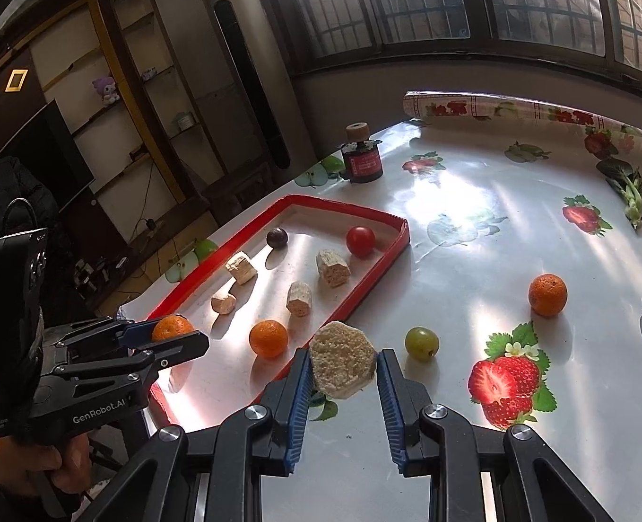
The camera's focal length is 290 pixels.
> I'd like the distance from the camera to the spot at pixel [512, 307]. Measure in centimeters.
21.2 centimeters
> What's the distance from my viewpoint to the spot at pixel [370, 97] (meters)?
1.562 meters
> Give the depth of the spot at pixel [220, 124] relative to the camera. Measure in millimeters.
1842 millimeters
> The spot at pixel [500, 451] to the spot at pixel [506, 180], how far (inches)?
16.0 inches
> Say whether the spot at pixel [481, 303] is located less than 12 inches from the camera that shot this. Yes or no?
yes
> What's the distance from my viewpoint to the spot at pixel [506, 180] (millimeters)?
350 millimeters
